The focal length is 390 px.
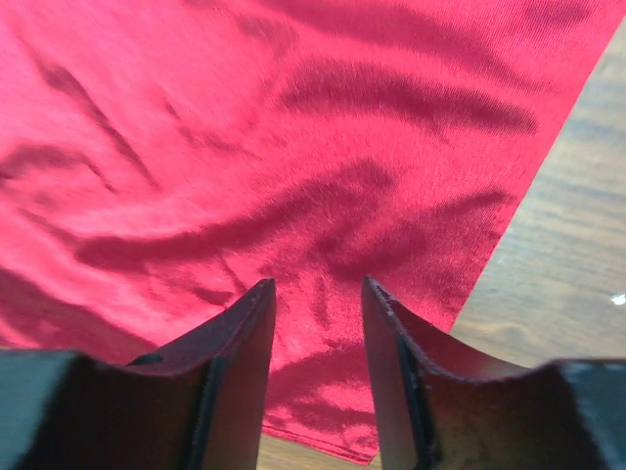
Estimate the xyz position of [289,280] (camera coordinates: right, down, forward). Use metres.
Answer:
(-0.015, 0.018, 0.180)

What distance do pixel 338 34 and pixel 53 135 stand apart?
0.130 meters

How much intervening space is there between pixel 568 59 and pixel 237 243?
0.473 ft

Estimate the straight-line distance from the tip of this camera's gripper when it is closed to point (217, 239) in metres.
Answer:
0.056

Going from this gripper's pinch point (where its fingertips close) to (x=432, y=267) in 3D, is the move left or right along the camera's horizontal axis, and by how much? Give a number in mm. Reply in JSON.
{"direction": "right", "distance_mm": 50}

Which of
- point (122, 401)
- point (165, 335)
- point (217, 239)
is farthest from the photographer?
point (165, 335)

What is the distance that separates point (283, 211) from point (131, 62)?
0.272 feet

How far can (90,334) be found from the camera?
0.711ft

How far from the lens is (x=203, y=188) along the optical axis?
0.167 m

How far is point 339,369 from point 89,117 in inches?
6.50

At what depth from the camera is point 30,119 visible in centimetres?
16.4

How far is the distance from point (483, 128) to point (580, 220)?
0.179ft

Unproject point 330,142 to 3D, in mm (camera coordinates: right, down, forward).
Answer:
(4, -39, 150)

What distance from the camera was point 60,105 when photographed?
160mm

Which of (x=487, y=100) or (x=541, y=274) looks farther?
(x=541, y=274)

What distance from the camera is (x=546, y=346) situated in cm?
17.6

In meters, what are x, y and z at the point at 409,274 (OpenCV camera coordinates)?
(0.039, 0.015, 0.171)

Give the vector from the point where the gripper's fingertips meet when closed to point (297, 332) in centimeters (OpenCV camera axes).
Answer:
(-1.0, 2.8, 4.4)

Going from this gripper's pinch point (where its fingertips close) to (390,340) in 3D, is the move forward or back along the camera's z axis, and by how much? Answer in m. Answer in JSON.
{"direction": "back", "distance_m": 0.062}

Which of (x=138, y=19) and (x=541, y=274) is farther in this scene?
(x=541, y=274)

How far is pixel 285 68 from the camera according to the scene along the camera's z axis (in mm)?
141

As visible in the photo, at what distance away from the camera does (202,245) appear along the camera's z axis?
0.586ft

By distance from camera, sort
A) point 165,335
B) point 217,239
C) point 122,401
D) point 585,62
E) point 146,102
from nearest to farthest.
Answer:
point 122,401 → point 585,62 → point 146,102 → point 217,239 → point 165,335

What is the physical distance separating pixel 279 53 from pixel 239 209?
65mm

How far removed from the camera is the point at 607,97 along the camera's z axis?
130mm

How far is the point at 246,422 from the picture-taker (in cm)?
9.1

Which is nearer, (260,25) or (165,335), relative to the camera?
(260,25)
